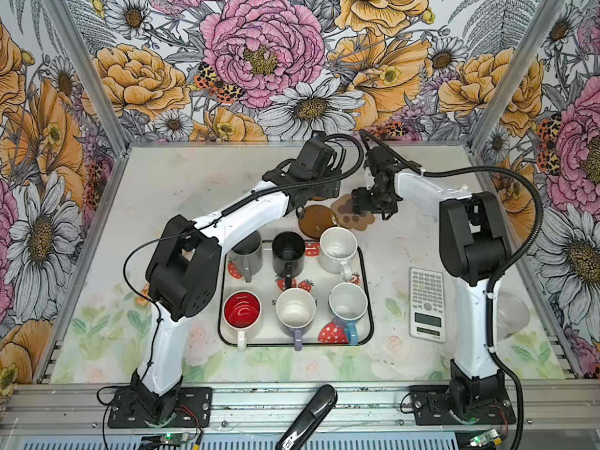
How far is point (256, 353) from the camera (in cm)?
82.3
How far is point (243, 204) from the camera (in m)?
0.608
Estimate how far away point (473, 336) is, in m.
0.628
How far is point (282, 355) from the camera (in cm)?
82.2
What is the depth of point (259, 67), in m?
1.077
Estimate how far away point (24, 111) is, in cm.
81.6
